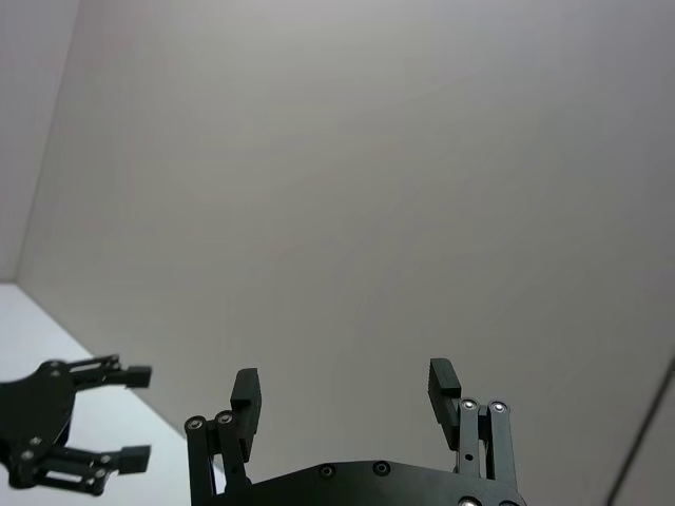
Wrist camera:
Query: What's the as-the-crow-flies distance from the point at (508, 459) to the point at (522, 423)?
A) 51.7 cm
B) 25.8 cm
Result: B
Query: Tell me the distance from the camera to the point at (647, 324).
A) 29.4 cm
B) 8.3 cm
C) 15.6 cm
Result: A
Query: Estimate the distance from the camera to the point at (522, 423).
A) 58.9 cm
B) 34.0 cm
Result: B
Query: Work out how far the point at (489, 230) is from the point at (349, 341).
A) 66.6 cm
B) 34.4 cm
C) 17.8 cm
D) 9.2 cm
Result: C
Query: Give me the depth of the point at (508, 459).
A) 3.4 cm
B) 6.3 cm
C) 11.8 cm
Result: C
Query: Is the point at (349, 341) in front of the point at (466, 438), as seen from the camera?
A) No
B) Yes
Result: A
